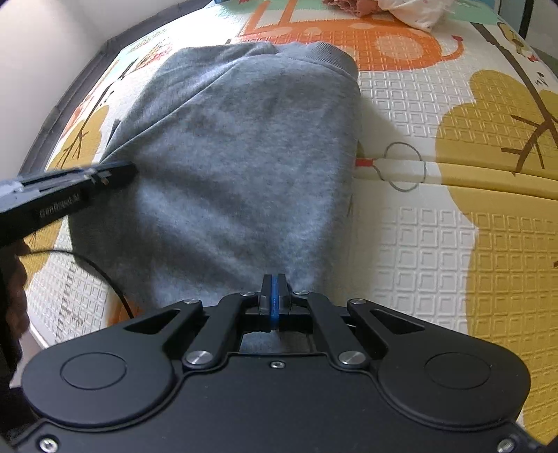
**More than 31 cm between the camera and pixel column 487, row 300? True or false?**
false

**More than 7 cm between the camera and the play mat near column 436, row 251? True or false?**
true

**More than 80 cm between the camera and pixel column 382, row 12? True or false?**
false

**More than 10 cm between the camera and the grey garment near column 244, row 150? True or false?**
true

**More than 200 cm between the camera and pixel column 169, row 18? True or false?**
false

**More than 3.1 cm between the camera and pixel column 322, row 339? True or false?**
true

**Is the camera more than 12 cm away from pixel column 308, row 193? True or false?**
true

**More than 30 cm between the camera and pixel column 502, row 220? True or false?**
false

